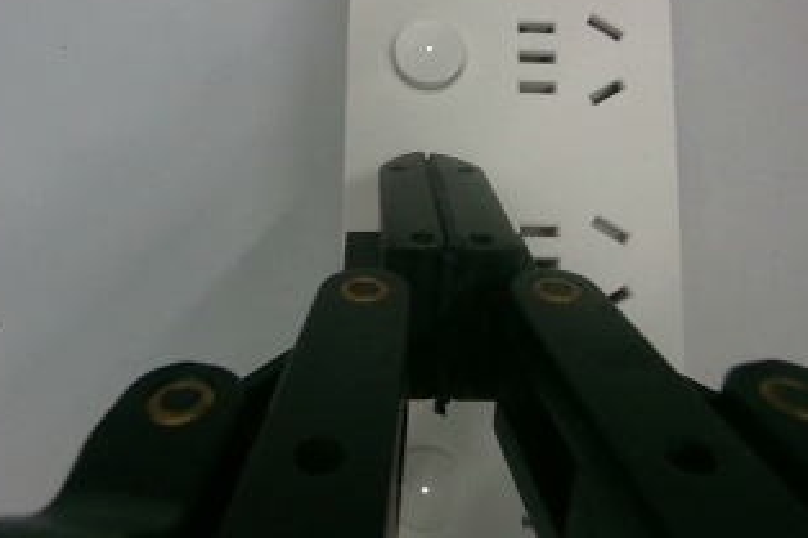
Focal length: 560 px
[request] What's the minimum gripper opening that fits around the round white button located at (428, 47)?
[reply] 0.6 in
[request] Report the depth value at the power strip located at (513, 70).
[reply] 4.5 in
